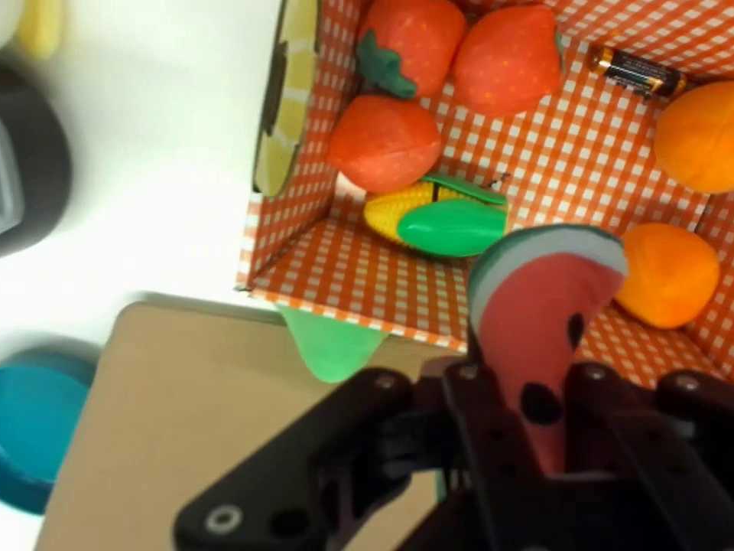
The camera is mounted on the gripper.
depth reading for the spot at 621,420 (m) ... 0.099
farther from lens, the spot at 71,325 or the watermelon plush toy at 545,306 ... spot at 71,325
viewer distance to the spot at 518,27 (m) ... 0.258
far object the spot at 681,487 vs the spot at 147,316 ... spot at 147,316
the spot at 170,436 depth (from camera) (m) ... 0.306
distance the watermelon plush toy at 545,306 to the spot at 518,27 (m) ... 0.175
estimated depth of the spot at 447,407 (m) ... 0.111
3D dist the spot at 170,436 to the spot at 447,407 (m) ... 0.237
